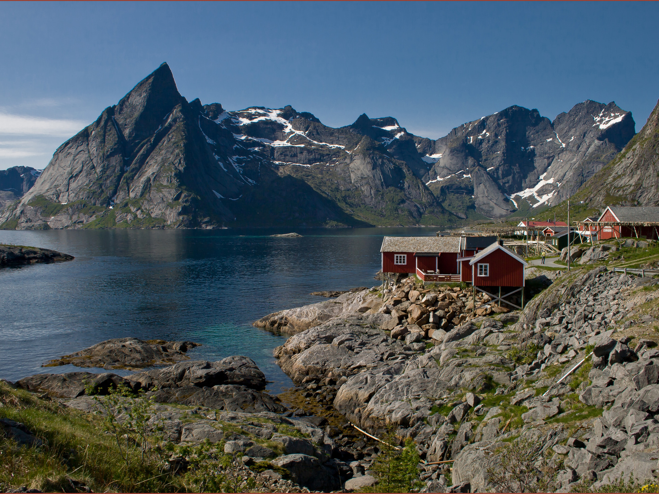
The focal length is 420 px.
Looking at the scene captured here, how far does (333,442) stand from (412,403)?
537cm

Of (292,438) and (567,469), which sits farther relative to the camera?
(292,438)

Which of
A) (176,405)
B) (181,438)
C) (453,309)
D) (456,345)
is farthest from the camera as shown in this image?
(453,309)

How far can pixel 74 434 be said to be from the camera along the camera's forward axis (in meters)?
13.9

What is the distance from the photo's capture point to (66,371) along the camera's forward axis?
37.2 metres

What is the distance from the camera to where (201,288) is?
76.9m

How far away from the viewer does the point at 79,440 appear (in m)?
13.4

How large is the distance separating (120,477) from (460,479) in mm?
12707

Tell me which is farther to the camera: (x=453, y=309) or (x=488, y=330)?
(x=453, y=309)

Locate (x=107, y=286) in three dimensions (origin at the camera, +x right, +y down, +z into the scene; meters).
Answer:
(-42.13, 7.58, 79.52)

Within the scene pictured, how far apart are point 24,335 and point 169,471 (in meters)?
47.7

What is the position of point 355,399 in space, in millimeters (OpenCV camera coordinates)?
(1752, 10309, 28052)

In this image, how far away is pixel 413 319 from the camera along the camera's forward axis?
4050cm

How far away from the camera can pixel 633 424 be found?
14.4 m

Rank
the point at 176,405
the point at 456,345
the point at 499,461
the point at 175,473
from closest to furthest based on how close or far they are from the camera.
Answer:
the point at 175,473
the point at 499,461
the point at 176,405
the point at 456,345

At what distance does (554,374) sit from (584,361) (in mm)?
1840

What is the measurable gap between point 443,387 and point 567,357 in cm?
732

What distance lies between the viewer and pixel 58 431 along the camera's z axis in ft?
44.5

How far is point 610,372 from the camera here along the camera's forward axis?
18145mm

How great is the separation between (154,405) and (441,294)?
1139 inches

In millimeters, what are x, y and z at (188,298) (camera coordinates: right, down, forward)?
(-23302, 8515, 69311)

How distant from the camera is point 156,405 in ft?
81.6

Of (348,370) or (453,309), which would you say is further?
(453,309)
